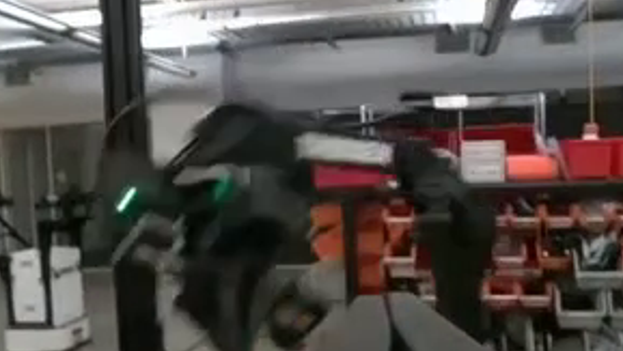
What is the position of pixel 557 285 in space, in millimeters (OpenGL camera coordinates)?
(771, -346, -2177)

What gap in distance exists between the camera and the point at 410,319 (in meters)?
0.093

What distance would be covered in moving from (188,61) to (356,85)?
4.007 ft

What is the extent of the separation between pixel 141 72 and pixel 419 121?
3401mm

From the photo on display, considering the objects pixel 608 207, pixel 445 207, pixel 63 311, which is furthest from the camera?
pixel 63 311

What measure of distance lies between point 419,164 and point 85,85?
442.7cm

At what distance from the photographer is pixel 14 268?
14.950ft

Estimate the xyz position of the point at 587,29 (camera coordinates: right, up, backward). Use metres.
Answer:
(1.854, 0.982, -4.722)

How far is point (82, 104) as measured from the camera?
15.557ft

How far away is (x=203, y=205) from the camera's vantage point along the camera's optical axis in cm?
61.2

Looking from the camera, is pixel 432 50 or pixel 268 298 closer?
pixel 268 298

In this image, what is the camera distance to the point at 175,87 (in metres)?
5.020

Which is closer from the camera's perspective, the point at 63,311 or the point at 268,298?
the point at 268,298

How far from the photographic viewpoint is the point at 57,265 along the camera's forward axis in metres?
4.526

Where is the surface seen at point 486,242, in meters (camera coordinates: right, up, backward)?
(0.174, -0.067, -0.697)

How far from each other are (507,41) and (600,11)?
628 mm

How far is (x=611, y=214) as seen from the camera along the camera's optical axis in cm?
214.3

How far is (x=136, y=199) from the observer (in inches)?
23.86

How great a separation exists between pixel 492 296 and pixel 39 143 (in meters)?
3.523

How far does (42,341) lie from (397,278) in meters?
2.956

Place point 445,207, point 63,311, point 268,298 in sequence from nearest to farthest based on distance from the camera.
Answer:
point 268,298 < point 445,207 < point 63,311

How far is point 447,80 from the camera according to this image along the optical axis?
4.829 metres

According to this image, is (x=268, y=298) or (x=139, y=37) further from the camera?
(x=139, y=37)
